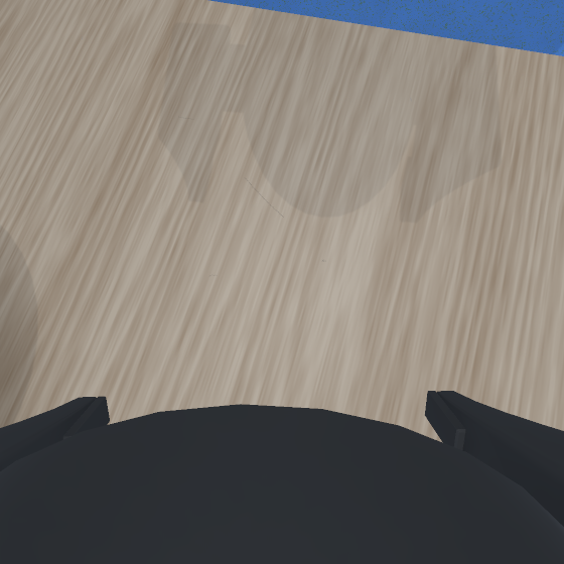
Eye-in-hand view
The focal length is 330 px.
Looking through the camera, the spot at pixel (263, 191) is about 172 mm away.
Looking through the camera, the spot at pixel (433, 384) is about 143 mm away.
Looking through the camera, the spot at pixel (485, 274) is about 153 mm away.
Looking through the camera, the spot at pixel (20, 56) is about 207 mm away.
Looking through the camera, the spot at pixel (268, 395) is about 148 mm away.
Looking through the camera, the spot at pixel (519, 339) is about 145 mm away.
